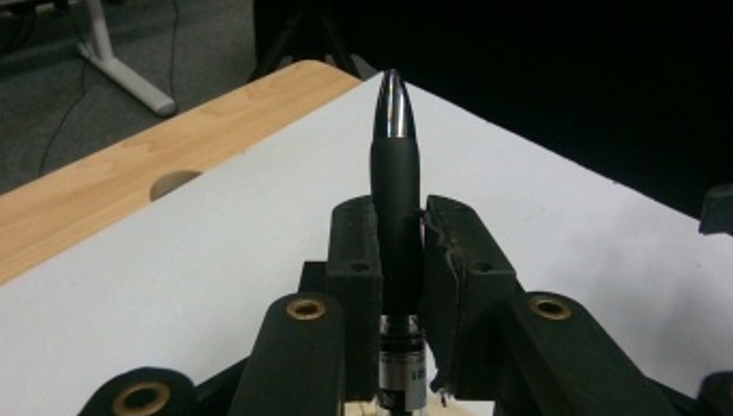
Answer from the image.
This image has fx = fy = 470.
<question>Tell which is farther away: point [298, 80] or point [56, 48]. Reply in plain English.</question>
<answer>The more distant is point [56, 48].</answer>
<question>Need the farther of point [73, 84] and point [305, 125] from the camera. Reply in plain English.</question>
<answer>It would be point [73, 84].</answer>
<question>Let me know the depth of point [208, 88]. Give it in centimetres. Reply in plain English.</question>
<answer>That's 159 centimeters.</answer>
